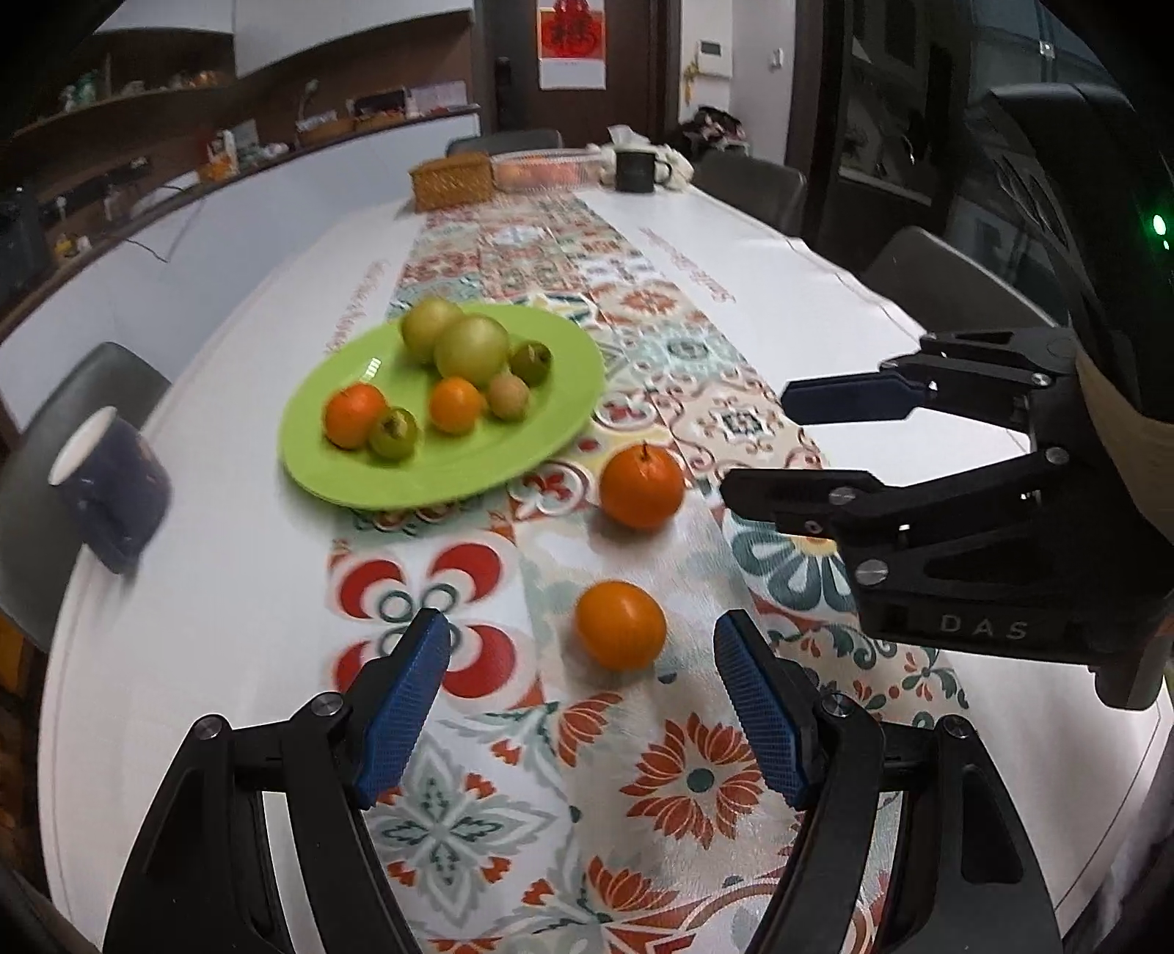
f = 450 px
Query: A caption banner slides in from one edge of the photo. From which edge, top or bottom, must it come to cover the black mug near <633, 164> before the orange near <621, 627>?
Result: top
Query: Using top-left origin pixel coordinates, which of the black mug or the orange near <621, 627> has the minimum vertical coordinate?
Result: the black mug
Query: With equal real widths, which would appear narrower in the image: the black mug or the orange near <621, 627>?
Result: the black mug
